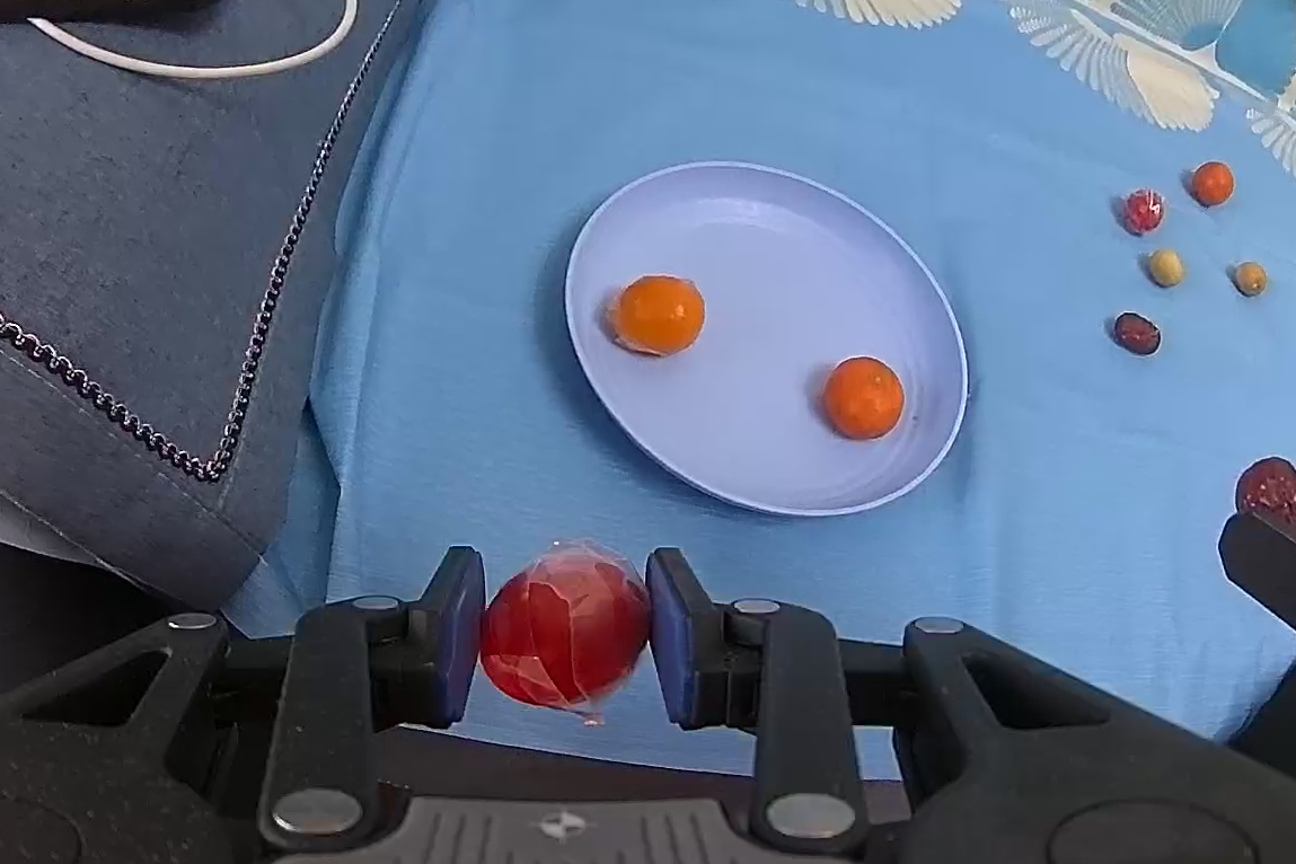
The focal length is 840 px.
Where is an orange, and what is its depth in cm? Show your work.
Pixel: (865, 397)
Endpoints: (863, 356), (863, 439)
Span in pixels = 439 − 356 = 83 px
Real span ≈ 3.7 cm
Distance from the camera = focal length × real span ÷ span in pixels = 840 × 3.7 ÷ 83 = 37.4 cm
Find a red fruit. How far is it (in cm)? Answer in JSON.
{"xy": [565, 632], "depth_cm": 13.9}
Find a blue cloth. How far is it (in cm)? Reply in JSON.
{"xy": [578, 65], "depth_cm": 48.8}
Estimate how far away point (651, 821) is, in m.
0.059
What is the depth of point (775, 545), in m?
0.334
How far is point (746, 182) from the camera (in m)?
0.422
